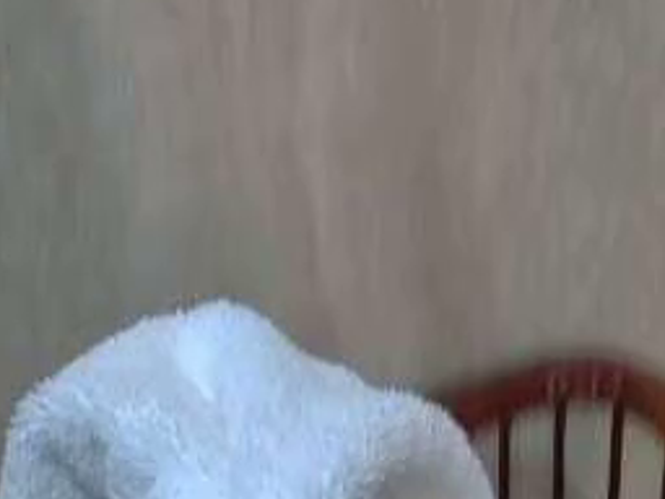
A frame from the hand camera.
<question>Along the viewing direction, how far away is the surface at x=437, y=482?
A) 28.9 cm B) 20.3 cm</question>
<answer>B) 20.3 cm</answer>
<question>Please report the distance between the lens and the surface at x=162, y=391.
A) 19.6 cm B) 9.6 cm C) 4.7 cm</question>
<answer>A) 19.6 cm</answer>
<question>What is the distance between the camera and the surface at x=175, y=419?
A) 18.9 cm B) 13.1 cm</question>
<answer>A) 18.9 cm</answer>
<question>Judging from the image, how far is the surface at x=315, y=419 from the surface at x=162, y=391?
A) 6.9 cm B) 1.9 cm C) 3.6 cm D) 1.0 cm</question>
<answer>C) 3.6 cm</answer>
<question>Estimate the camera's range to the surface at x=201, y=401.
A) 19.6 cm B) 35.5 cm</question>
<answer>A) 19.6 cm</answer>
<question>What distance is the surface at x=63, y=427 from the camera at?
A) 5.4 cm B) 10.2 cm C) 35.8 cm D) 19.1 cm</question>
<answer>D) 19.1 cm</answer>
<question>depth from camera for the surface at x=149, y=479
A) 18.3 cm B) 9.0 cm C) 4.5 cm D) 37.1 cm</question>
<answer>A) 18.3 cm</answer>
